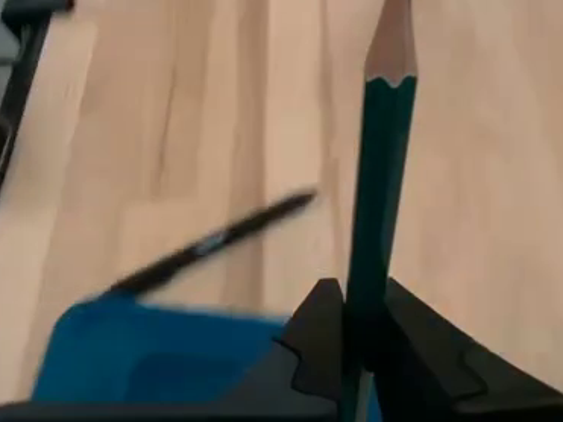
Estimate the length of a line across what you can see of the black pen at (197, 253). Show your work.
Physical size ≈ 13.3 cm
Edges: (119, 294), (315, 192)
Size in pixels = √((315 - 119)² + (294 - 192)²) = 221 px
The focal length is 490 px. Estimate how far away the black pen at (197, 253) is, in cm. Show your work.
Depth = focal length · physical size / size in pixels = 490 · 13.3 / 221 = 29.5 cm
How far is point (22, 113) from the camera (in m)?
0.360
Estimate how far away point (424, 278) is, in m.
0.285
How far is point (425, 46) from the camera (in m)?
0.368
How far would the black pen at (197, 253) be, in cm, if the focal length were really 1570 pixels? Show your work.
Depth = focal length · physical size / size in pixels = 1570 · 13.3 / 221 = 94.5 cm
